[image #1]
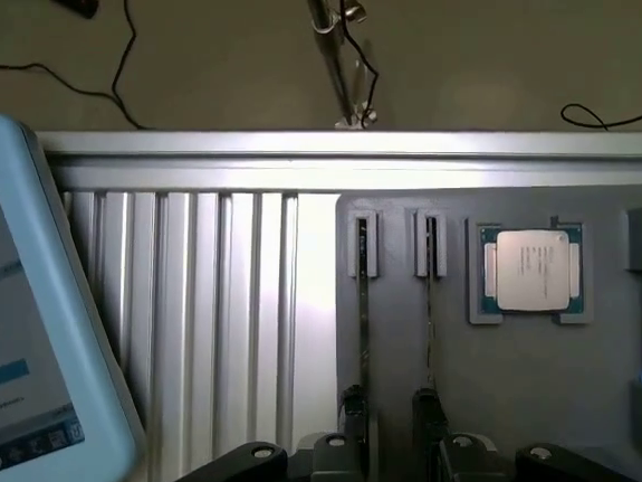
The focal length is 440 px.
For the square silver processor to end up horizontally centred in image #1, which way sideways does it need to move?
Left.
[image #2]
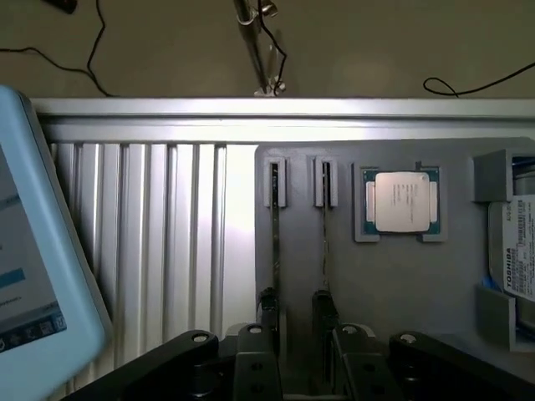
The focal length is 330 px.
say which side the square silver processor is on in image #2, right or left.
Right.
